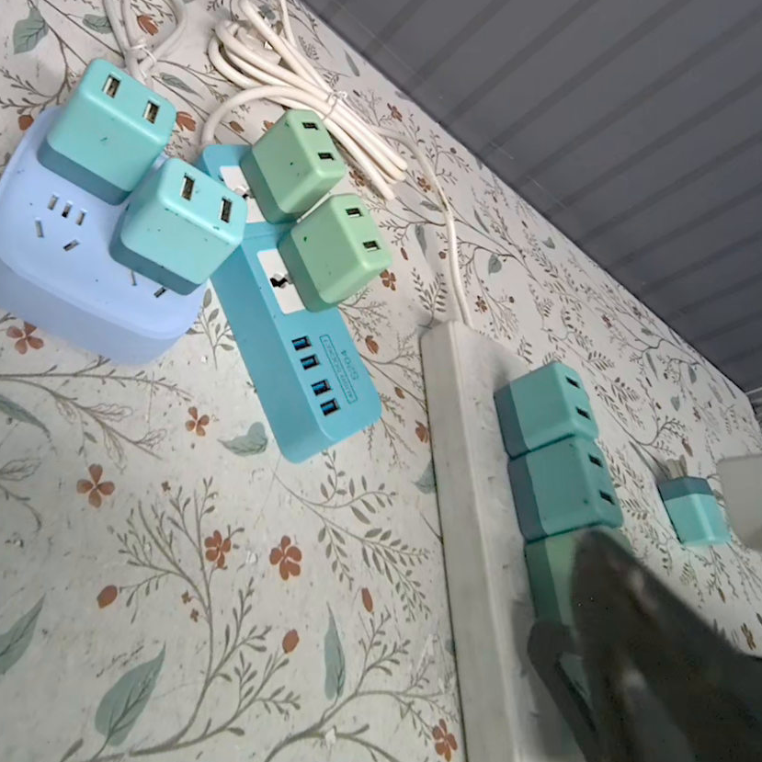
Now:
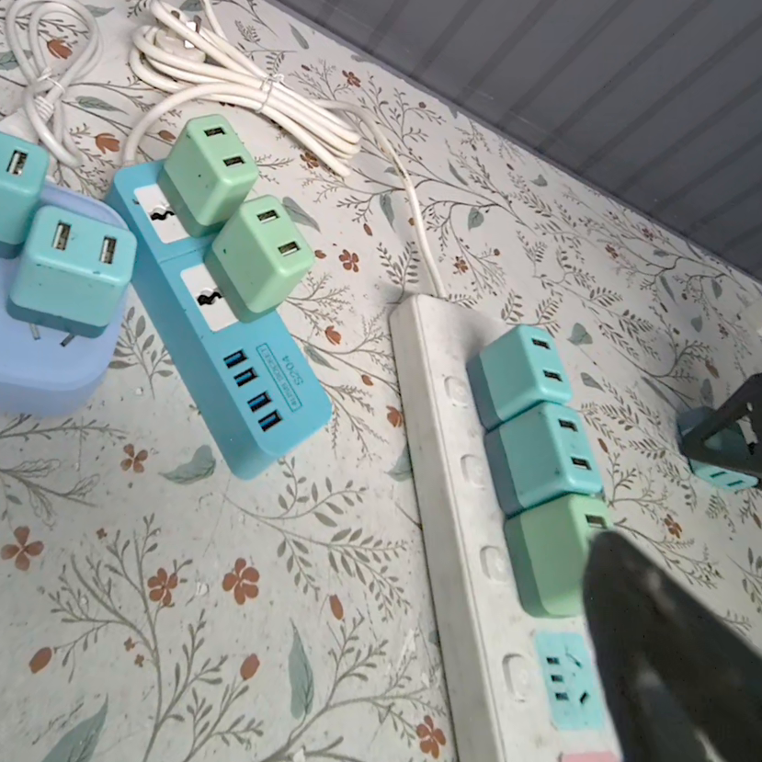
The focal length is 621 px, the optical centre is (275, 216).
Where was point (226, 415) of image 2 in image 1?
[288, 394]
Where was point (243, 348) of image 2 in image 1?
[307, 335]
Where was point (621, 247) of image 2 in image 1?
[615, 319]
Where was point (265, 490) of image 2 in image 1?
[309, 476]
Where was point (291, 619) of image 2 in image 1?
[328, 603]
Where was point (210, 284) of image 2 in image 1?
[280, 269]
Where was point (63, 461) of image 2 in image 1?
[135, 411]
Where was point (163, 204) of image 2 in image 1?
[243, 186]
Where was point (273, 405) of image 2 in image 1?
[332, 394]
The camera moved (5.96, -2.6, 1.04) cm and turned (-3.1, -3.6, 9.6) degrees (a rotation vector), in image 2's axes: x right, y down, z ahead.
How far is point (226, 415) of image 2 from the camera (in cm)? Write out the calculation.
Match in image 1: (288, 394)
Lens distortion: small, but non-square pixels can throw off triangulation
Estimated depth ≈ 29.0 cm
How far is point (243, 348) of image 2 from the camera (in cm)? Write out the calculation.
Match in image 1: (307, 335)
Lens distortion: small, but non-square pixels can throw off triangulation
Estimated depth ≈ 30.1 cm
